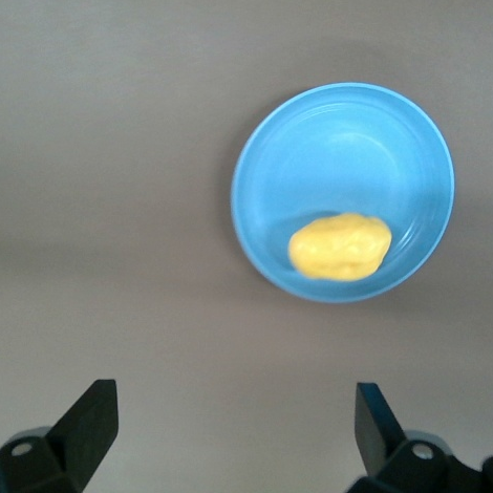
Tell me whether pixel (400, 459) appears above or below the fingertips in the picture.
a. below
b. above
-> a.
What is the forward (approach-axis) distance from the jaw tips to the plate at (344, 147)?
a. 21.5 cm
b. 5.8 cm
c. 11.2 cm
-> a.
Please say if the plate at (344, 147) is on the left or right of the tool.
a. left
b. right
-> b.
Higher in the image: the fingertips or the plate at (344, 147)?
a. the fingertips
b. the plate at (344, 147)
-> b.
